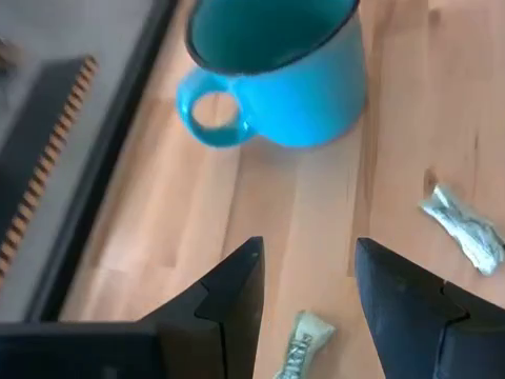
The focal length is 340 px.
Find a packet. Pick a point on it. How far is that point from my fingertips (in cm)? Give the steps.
Where the fingertips would meet: pixel (311, 252), depth ~ 11.0 cm
Packet: pixel (485, 247), depth ~ 19.2 cm
Forward = object depth - fingertip depth = 19.2 - 11.0 = 8.2 cm
Right of the fingertips ~ 10.6 cm
Down from the fingertips ~ 1.2 cm
Straight-line distance = sqrt(forward**2 + right**2 + down**2) = sqrt(8.2**2 + 10.6**2 + 1.2**2) = 13.5 cm
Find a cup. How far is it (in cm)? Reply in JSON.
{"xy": [275, 48], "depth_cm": 26.0}
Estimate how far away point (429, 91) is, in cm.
25.0
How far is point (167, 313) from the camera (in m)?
0.061
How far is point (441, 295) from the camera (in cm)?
6.8
